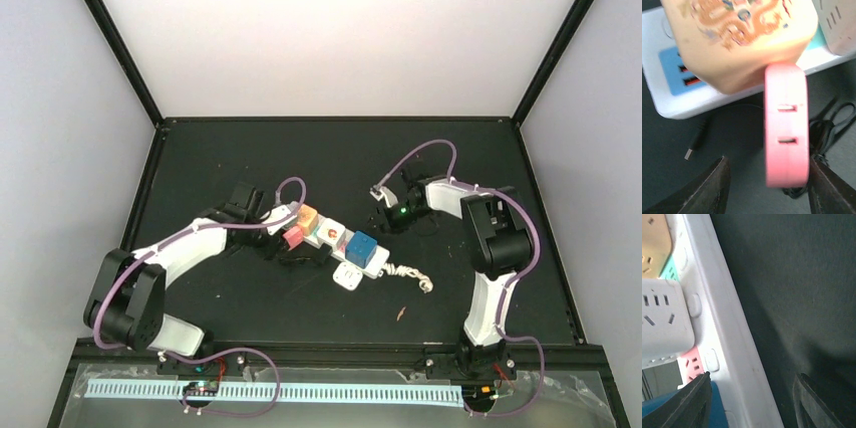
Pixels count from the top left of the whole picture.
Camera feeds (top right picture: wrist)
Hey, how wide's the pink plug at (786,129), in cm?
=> around 1.8 cm
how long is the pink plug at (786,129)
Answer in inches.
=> around 2.1 in
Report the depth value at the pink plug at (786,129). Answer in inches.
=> around 2.8 in
